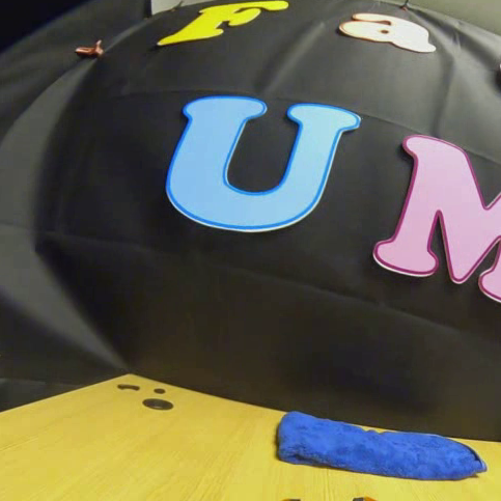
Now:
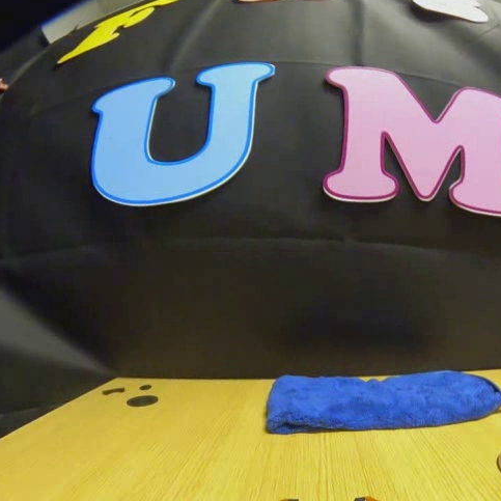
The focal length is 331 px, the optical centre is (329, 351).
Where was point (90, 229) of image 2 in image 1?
[149, 231]
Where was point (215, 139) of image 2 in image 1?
[290, 180]
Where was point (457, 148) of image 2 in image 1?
[498, 238]
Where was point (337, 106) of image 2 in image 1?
[405, 175]
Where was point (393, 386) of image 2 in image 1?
[390, 440]
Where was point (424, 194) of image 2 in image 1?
[457, 277]
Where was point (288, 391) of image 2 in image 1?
[300, 427]
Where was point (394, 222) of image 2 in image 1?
[424, 297]
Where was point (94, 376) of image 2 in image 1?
[111, 368]
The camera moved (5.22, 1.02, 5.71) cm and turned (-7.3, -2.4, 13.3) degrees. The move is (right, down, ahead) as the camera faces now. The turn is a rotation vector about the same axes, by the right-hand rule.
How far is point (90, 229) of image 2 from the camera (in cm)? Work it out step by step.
Same point in image 1: (149, 231)
Lens distortion: too large to triangulate
Estimated depth ≈ 43.0 cm
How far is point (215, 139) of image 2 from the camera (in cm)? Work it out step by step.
Same point in image 1: (290, 180)
Lens distortion: too large to triangulate
Estimated depth ≈ 40.2 cm
